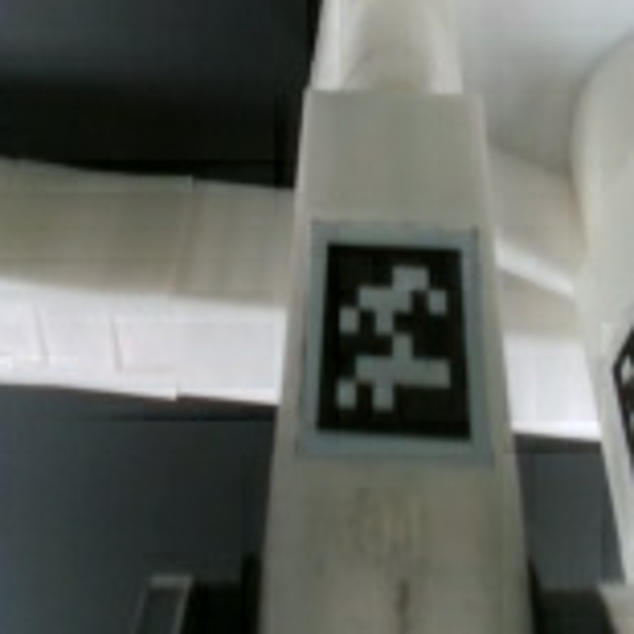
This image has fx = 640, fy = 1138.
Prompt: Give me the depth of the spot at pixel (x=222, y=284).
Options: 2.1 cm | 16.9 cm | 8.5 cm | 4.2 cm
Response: 16.9 cm

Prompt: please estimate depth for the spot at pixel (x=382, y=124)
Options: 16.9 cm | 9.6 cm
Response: 9.6 cm

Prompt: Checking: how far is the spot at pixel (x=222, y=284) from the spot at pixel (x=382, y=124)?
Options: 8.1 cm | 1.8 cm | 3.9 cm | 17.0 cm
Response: 8.1 cm

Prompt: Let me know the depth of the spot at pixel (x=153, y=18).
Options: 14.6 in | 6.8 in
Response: 6.8 in

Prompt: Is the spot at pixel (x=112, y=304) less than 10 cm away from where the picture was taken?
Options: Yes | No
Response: No

